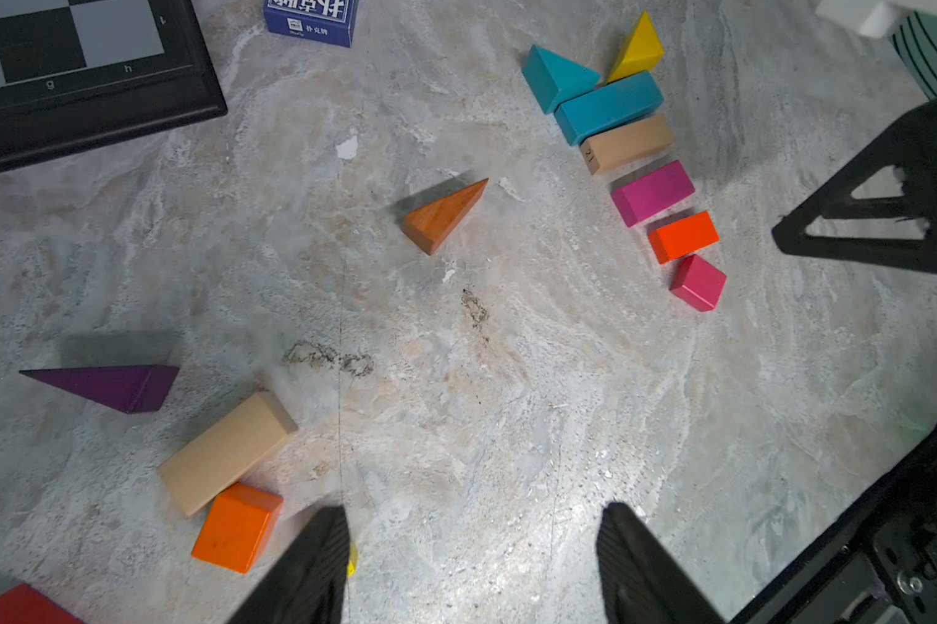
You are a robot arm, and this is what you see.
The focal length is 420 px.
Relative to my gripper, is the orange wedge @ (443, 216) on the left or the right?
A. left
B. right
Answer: A.
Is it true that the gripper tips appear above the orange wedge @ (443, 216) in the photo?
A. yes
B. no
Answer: B.
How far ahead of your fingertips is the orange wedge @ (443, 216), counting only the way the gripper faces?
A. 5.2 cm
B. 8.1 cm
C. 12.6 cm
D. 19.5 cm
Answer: D.
